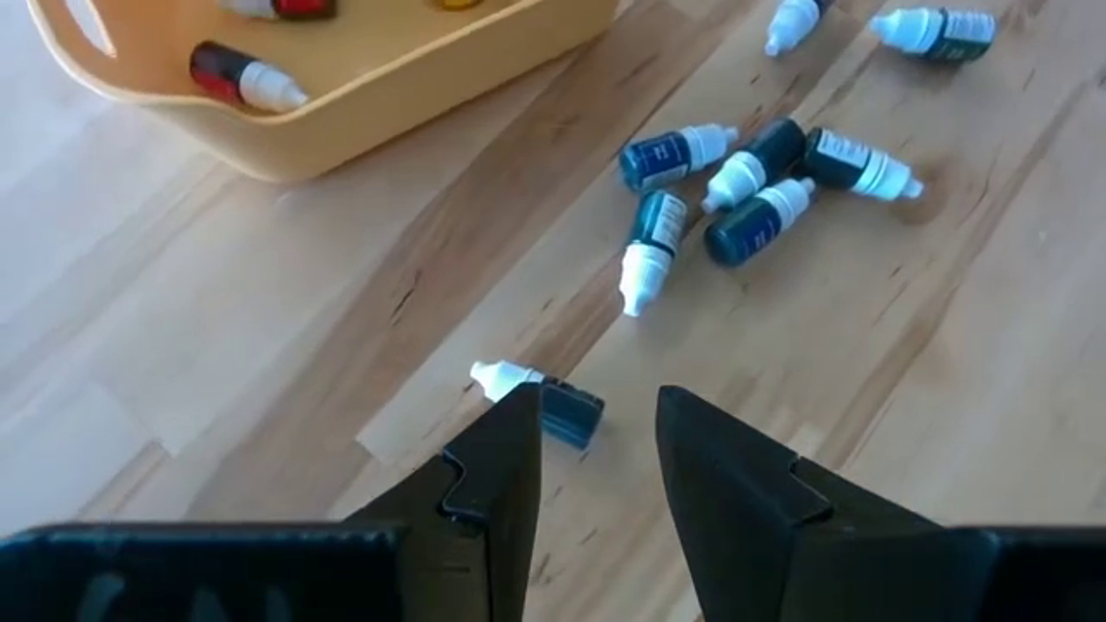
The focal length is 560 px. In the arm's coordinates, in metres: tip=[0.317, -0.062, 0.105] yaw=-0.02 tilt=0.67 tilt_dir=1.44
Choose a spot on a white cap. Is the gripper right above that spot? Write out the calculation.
White cap: at (496, 372)
Going straight down, the gripper lands at: (561, 452)
Gap right in the picture ≈ -0.024 m
Gap up in the picture ≈ 0.027 m
Picture right, in the arm's axes = (cos(yaw), sin(yaw)) = (cos(-0.02), sin(-0.02)) = (1.000, -0.020)
Picture up, in the arm's axes = (-sin(yaw), cos(yaw)) = (0.020, 1.000)
Move = gap right × picture right + gap up × picture up = -0.024 × (1.000, -0.020) + 0.027 × (0.020, 1.000) = (-0.023, 0.027) m
Goal = tip + move = (0.317, -0.062) + (-0.023, 0.027) = (0.294, -0.035) m
Distance to move = √((-0.023)² + 0.027²) = 0.035 m
Lined up (within 0.02 m)? 0.035 ≥ 0.02, so no
